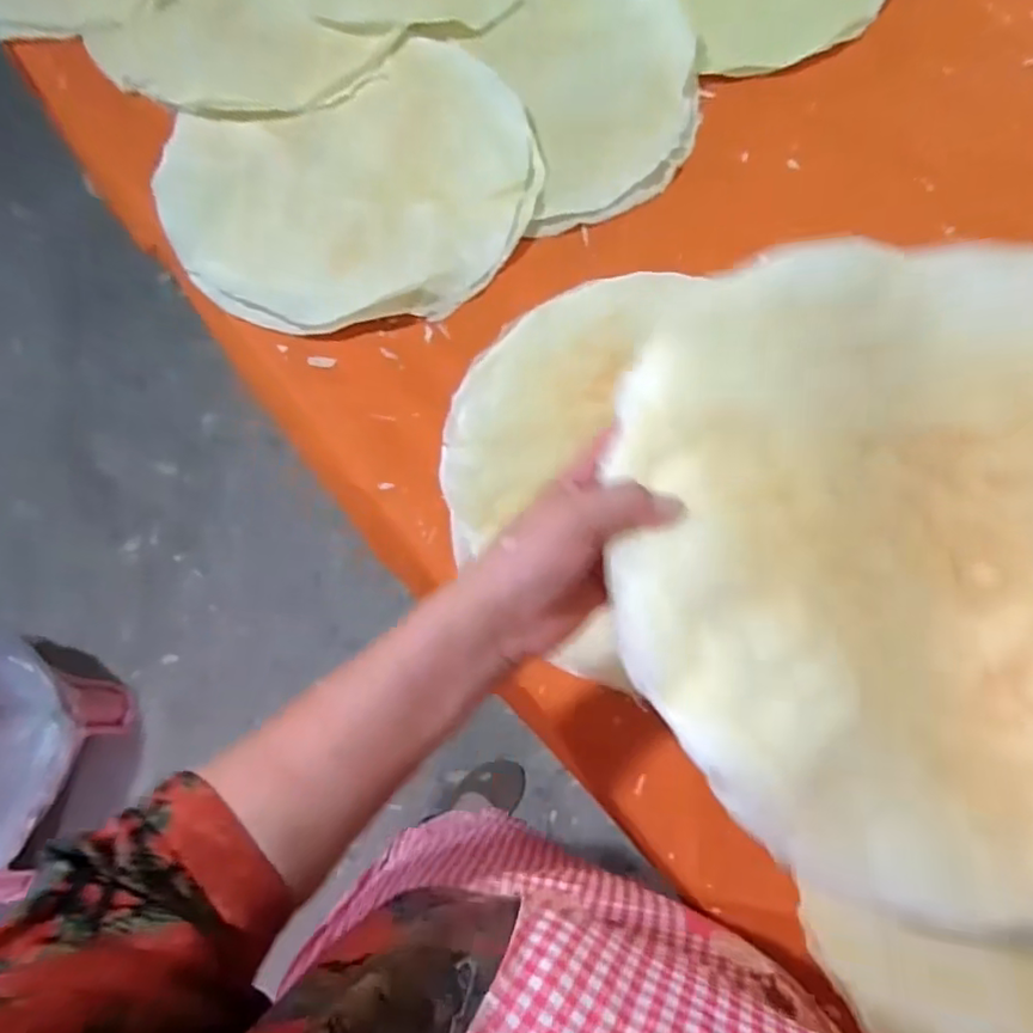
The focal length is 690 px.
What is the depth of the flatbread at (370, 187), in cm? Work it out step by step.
Edges: (176, 258), (535, 145)
True span ≈ 36.2 cm
Span in pixels = √((535 − 176)² + (258 − 145)²) = 376 px
Depth = focal length × true span ÷ span in pixels = 690 × 36.2 ÷ 376 = 66.4 cm
